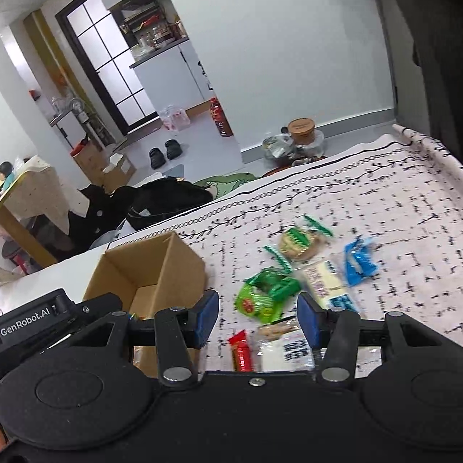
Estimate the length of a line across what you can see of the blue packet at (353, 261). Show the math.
Real size ~ 3.4 cm
Opposite edges: (342, 264), (371, 258)
Size in the image = sqrt((371 - 342)**2 + (264 - 258)**2) = 30 px
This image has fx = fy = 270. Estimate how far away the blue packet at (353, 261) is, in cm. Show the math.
Distance from the camera = focal length * real size / size in the image = 270 * 3.4 / 30 = 30.6 cm
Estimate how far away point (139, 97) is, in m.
2.571
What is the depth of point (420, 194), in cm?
32.9
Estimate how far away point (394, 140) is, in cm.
42.7
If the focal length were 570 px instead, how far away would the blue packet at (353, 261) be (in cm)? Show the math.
Distance from the camera = focal length * real size / size in the image = 570 * 3.4 / 30 = 64.6 cm
